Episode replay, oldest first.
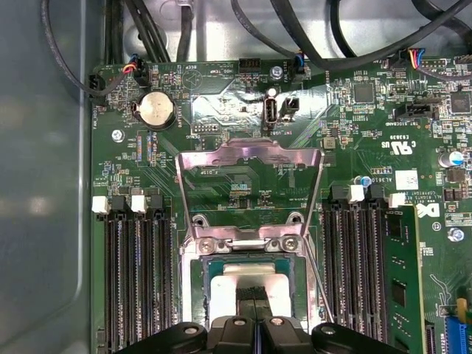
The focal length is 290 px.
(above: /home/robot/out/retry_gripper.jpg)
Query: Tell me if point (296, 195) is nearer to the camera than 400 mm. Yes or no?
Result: Yes
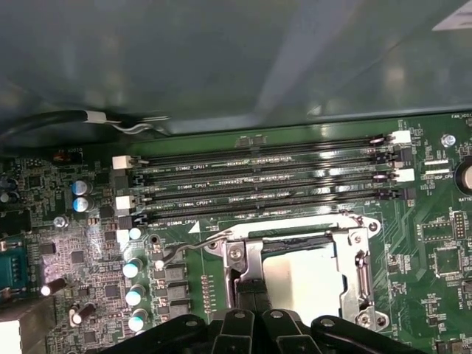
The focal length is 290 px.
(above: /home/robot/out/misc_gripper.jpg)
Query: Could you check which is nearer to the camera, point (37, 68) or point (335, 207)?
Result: Point (37, 68)
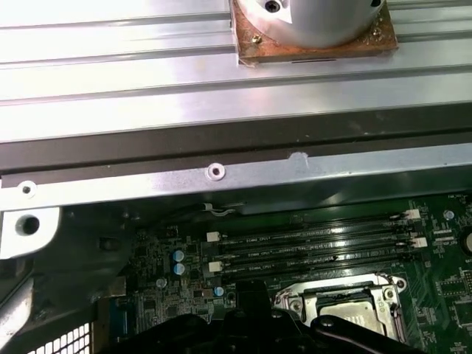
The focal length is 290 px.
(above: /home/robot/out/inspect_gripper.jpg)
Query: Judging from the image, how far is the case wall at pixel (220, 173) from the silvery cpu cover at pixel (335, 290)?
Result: Around 174 mm
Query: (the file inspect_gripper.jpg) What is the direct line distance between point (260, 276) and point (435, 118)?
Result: Around 163 mm
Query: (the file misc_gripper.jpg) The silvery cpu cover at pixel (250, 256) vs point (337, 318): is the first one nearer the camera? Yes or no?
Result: No
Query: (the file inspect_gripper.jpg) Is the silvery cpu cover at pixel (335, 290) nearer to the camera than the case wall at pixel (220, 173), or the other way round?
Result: The case wall
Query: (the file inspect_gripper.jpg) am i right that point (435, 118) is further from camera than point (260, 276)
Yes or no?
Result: No
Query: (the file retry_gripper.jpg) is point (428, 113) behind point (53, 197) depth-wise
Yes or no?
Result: Yes
